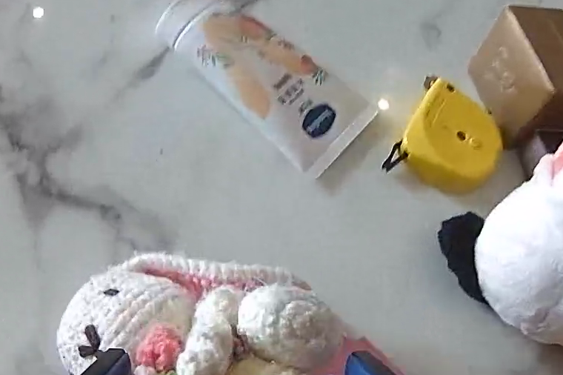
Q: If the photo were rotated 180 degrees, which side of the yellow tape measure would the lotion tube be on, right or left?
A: right
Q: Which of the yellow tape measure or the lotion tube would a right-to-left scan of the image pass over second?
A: the lotion tube
